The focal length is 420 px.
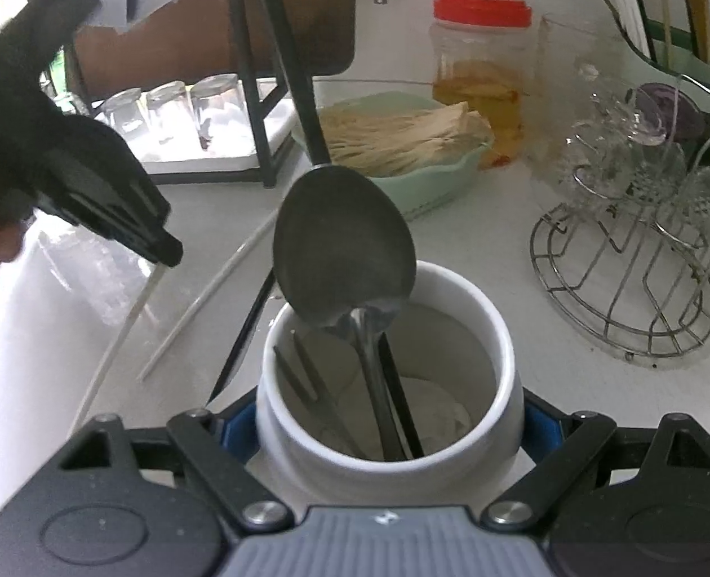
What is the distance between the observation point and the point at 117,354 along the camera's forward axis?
10.51 inches

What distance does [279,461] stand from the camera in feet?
0.303

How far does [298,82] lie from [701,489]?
0.130 meters

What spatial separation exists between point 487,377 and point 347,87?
1.494ft

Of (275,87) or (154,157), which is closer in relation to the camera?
(275,87)

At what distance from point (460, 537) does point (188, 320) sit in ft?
0.887

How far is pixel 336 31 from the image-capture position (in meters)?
0.345

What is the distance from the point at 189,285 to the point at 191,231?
0.225 ft

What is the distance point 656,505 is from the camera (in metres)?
0.045

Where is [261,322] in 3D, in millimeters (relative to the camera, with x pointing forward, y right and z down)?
(273, -63, 22)

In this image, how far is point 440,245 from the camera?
0.314 m

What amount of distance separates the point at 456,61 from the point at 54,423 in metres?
0.442

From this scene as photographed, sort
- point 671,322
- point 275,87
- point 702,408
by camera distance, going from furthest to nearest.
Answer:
point 275,87 → point 671,322 → point 702,408

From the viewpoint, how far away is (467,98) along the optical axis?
0.348 meters

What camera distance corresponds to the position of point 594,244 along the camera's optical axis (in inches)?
11.82

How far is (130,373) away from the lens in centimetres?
25.5

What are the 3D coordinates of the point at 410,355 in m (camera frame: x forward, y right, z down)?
(0.138, 0.019, 0.023)

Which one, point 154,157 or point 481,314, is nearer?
point 481,314

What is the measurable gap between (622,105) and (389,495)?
26.9cm

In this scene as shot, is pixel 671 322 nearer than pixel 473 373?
No

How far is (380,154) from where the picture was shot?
30.5 cm

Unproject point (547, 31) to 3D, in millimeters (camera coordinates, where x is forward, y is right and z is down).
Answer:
(297, 171, -238)

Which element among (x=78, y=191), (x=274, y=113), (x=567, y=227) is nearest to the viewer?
(x=78, y=191)
